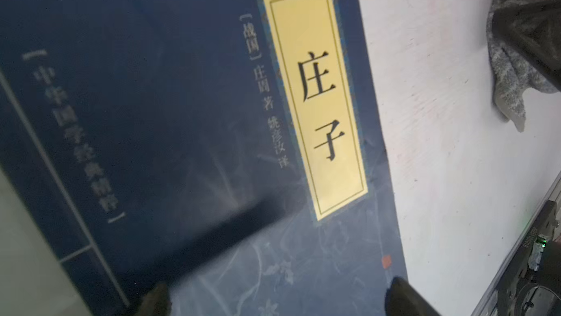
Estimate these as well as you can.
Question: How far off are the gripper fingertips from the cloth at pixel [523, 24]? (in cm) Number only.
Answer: 26.7

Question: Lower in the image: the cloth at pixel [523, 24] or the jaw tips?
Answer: the jaw tips

